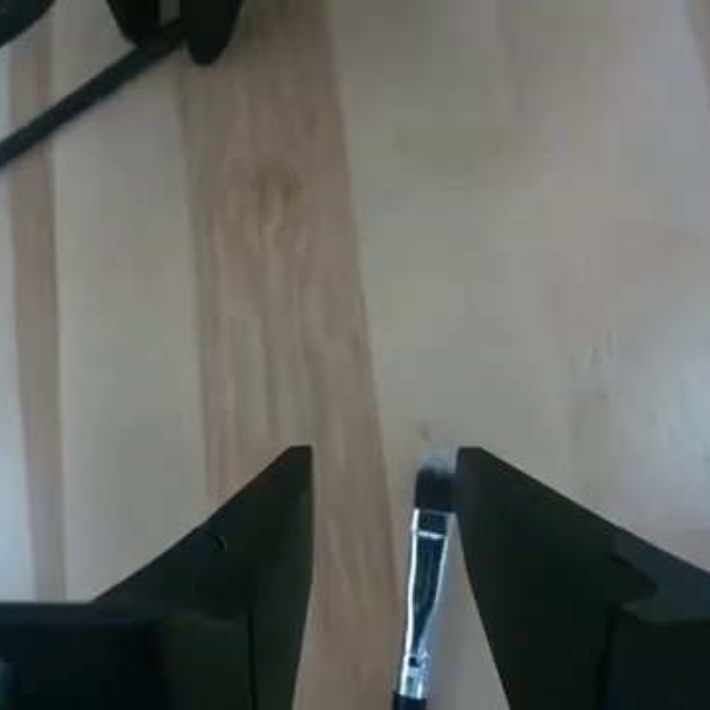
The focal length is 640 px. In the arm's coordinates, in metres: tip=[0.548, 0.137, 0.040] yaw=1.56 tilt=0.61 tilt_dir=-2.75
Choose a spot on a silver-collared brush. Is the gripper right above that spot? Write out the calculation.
Silver-collared brush: at (430, 563)
Where the gripper would land: (415, 471)
Error right in the picture ≈ 0.003 m
Error up in the picture ≈ -0.020 m
Picture right, in the arm's axes = (cos(yaw), sin(yaw)) = (cos(1.56), sin(1.56)) = (0.011, 1.000)
Picture up, in the arm's axes = (-sin(yaw), cos(yaw)) = (-1.000, 0.011)
Move = error right × picture right + error up × picture up = 0.003 × (0.011, 1.000) + (-0.020) × (-1.000, 0.011) = (0.020, 0.003) m
Goal = tip + move = (0.548, 0.137) + (0.020, 0.003) = (0.568, 0.140) m
Length of the move = √(0.020² + 0.003²) = 0.02022 m
Lined up (within 0.02 m)? 0.02022 ≥ 0.02, so no
